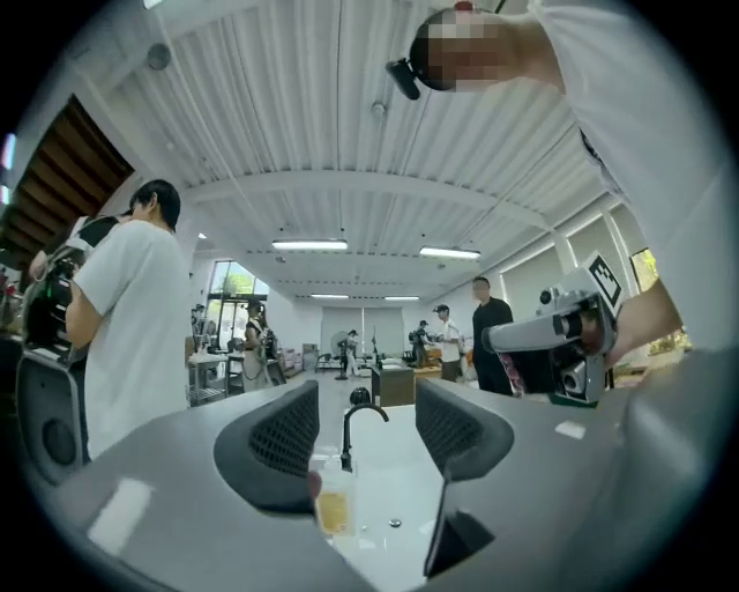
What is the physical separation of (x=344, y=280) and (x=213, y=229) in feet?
11.627

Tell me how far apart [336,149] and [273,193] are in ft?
3.429

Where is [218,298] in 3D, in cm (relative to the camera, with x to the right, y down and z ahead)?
(-632.5, 17.1, 592.7)

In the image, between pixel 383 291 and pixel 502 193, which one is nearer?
pixel 502 193

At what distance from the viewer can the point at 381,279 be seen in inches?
198.84

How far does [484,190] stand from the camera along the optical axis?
1.894 m

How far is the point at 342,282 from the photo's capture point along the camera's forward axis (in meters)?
5.243

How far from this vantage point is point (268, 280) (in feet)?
14.872

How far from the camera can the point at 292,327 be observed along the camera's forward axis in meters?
5.423

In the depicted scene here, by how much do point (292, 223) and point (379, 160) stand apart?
1689 mm

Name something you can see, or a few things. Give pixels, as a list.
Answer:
- yellowish bottle (333, 505)

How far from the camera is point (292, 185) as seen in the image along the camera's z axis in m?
1.628

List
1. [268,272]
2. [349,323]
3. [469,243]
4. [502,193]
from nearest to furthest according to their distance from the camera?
[502,193], [469,243], [268,272], [349,323]

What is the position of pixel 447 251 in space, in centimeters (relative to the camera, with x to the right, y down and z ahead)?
(136.2, -76.6, 288.0)

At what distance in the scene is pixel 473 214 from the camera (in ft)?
7.798

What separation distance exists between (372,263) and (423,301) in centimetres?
252.1

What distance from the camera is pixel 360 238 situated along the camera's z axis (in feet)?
10.175

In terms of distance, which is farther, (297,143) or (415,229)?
(415,229)
